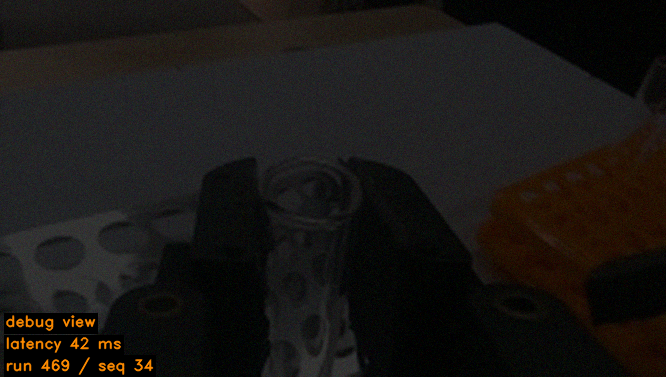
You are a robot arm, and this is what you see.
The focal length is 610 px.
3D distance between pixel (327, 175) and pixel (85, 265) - 5 inches.
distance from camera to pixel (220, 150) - 16 inches.
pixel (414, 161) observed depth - 18 inches.
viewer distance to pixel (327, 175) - 4 inches.
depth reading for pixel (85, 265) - 8 inches.
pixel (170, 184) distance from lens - 14 inches.
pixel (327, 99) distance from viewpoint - 19 inches.
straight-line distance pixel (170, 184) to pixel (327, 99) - 7 inches.
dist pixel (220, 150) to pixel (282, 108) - 3 inches.
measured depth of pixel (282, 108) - 18 inches.
